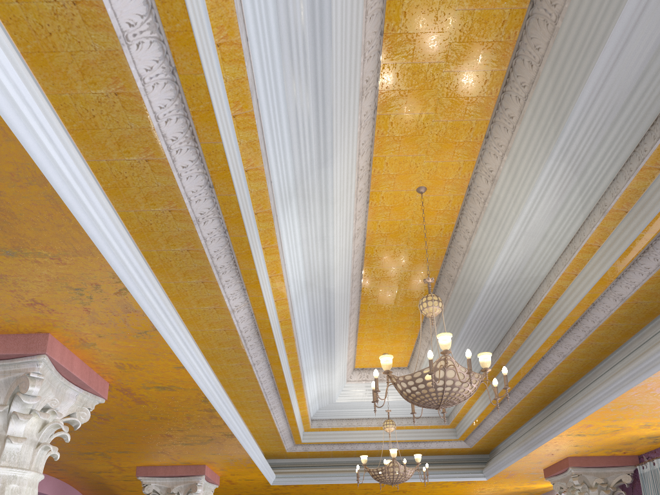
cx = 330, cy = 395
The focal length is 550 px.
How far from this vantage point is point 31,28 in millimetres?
2286

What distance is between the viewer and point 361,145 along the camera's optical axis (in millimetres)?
4280

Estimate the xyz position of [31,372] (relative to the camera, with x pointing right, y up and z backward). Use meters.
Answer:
(-2.05, 0.16, -3.80)

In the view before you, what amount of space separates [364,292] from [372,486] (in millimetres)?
4986

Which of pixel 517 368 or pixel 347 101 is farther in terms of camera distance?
pixel 517 368

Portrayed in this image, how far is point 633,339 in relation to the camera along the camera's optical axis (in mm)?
5510

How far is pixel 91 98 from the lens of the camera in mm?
2628

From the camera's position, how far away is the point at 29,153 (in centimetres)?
221

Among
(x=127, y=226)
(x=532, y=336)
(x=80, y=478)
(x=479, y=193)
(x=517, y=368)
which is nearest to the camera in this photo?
(x=127, y=226)

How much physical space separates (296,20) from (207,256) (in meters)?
1.58

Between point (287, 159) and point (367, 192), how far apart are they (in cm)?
131

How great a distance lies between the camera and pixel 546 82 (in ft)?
11.9

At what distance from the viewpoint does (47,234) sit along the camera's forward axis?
8.91ft

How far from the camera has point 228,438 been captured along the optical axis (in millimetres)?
6780

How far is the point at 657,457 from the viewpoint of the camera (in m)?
7.68

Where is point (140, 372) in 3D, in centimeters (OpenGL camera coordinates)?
(-156, 19, -456)

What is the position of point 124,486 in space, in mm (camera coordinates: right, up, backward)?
(-3778, -1670, -10128)

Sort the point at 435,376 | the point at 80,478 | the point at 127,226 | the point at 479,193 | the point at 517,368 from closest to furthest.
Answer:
the point at 127,226
the point at 435,376
the point at 479,193
the point at 517,368
the point at 80,478

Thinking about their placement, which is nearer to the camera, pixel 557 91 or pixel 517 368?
pixel 557 91

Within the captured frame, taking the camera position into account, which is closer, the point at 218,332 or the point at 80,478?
the point at 218,332

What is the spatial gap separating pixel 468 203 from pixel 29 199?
385cm

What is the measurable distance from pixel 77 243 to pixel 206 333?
7.82ft

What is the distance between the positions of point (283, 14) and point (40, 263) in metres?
1.84
